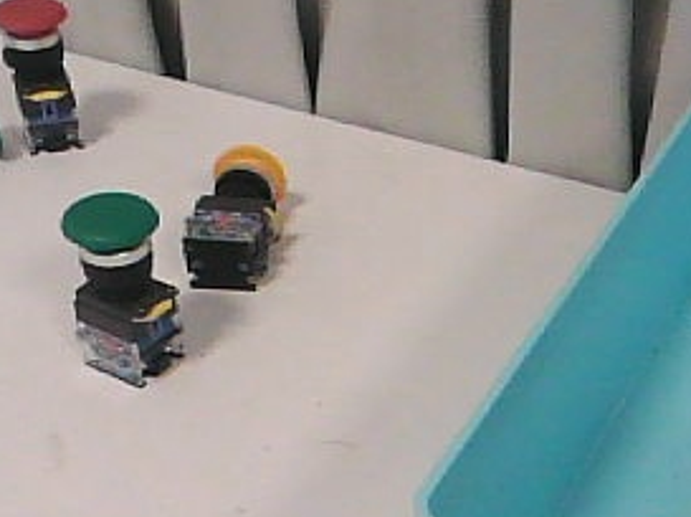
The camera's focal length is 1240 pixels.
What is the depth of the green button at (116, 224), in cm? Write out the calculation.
Physical size ≈ 3.8 cm
Endpoints: (62, 224), (158, 224)
Size in pixels = 158 - 62 = 96 px
Distance = focal length * physical size / size in pixels = 1240 * 3.8 / 96 = 49.1 cm
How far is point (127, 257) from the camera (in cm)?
51.1
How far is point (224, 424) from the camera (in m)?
0.532
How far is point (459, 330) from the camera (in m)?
0.590
